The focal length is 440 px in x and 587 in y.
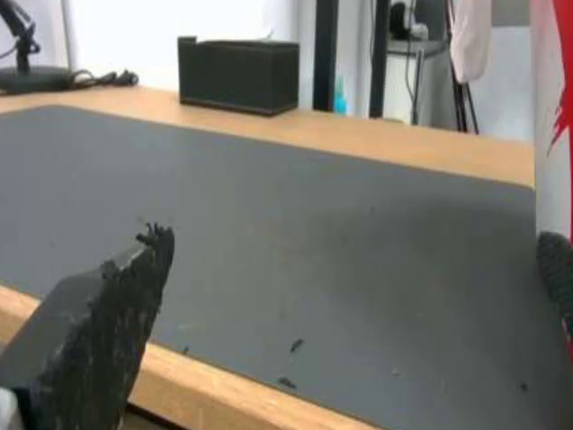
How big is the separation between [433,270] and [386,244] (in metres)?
0.052

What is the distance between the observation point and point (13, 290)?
336 millimetres

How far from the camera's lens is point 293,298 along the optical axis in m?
0.315

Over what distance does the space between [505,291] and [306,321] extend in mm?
155

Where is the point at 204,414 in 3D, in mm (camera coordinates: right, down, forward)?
(-46, 85, 248)

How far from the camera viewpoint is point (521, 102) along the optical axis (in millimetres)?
2853

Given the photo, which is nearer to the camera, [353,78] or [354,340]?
[354,340]

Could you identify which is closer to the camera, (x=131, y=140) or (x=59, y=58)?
(x=131, y=140)

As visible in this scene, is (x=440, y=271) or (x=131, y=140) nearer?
(x=440, y=271)

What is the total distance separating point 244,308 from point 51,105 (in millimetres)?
669

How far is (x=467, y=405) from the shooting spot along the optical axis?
0.222m

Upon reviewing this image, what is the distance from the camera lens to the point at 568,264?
0.110 meters

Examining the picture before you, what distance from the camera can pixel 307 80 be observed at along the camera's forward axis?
116.4cm

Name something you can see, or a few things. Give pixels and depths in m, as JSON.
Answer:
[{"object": "dark grey mat", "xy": [249, 225], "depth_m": 0.416}, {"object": "black tissue box", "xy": [237, 74], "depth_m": 0.821}]

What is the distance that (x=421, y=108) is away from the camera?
226.7 centimetres

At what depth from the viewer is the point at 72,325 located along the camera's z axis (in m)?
0.093

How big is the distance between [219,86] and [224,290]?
57.1 cm

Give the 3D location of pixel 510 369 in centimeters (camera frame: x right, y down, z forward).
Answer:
(13.2, 6.8, 24.5)
